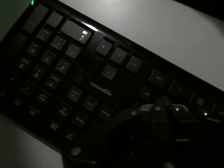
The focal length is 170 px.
- What's the range from the camera to the white table at (191, 49)? Roughly is fine.
- about 188 millimetres
- Tell me how far into the scene the keyboard at (95, 88) sits, measured from the camera. Roughly is fine.
- about 181 millimetres
- distance from camera to the Ctrl key at (158, 79)? Roughly is fine.
- about 177 millimetres
- So how far away from us is the spot at pixel (187, 26) in this picture? Roughly is fine.
- about 191 millimetres
- Please give distance of the Ctrl key at (158, 79) from the keyboard at (95, 88). Roughly is fine.
- about 66 millimetres
- Need to know how much deeper the spot at pixel (179, 93) is than the spot at pixel (90, 142). Roughly is fine.
- about 79 millimetres
- I'm wondering how far the white table at (191, 49) is from the spot at pixel (187, 26). Roughly is fine.
- about 26 millimetres
- Determine the distance from the spot at pixel (141, 74) to the spot at pixel (121, 47). Roughly is fine.
- about 37 millimetres
